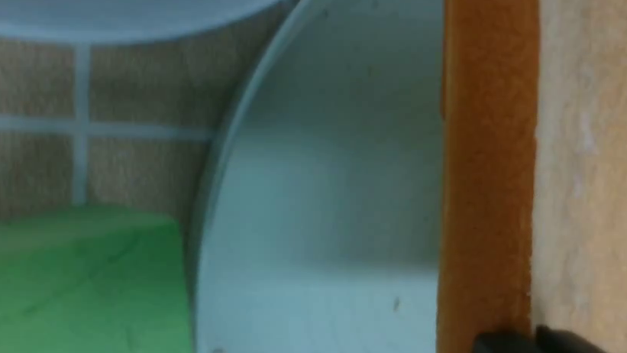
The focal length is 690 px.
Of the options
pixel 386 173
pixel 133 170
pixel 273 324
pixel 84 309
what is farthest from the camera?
pixel 386 173

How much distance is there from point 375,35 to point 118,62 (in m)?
0.069

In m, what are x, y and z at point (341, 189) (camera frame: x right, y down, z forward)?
(0.007, 0.003, 0.173)

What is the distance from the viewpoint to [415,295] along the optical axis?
0.194 metres

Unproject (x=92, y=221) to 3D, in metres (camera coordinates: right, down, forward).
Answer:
(-0.037, 0.008, 0.113)

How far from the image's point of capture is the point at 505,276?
0.337ft

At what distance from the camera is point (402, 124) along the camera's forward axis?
7.32 inches

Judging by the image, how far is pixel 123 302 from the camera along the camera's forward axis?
0.341ft

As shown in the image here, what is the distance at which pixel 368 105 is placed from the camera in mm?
177

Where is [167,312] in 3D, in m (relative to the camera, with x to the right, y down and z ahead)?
(-0.024, 0.022, 0.109)

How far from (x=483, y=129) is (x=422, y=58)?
0.091 metres

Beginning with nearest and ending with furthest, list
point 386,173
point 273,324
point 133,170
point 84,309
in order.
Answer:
point 84,309 → point 133,170 → point 273,324 → point 386,173

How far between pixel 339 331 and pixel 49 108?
91mm

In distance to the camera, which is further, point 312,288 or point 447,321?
point 312,288

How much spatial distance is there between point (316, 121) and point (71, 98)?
59 mm

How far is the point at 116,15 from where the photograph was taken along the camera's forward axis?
0.119 m

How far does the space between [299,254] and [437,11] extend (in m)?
0.077

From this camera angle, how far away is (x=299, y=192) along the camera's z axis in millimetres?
165

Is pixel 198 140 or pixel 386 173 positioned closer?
pixel 198 140

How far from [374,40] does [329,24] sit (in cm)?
1.6

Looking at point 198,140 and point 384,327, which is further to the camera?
point 384,327

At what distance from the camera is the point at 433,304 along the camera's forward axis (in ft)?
0.655

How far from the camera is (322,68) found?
6.56 inches
